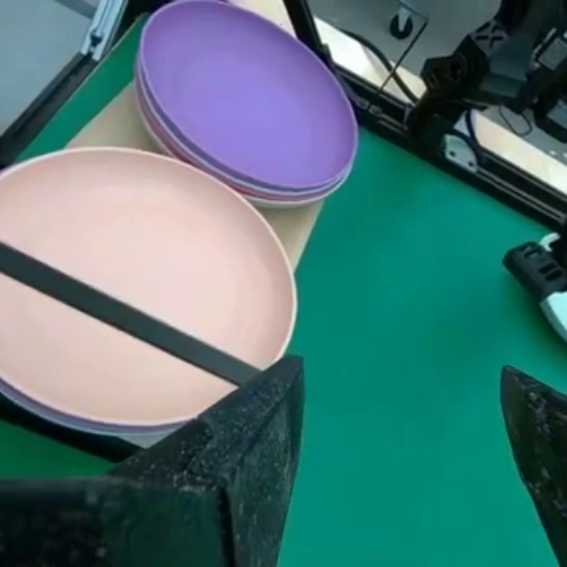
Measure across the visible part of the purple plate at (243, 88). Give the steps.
Physical size ≈ 19.0 cm
Edges: (145, 27), (350, 164)
Size in pixels = √((350 - 145)² + (164 - 27)²) = 247 px
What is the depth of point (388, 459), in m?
0.416
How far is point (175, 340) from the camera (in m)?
0.200
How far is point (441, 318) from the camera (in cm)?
52.8
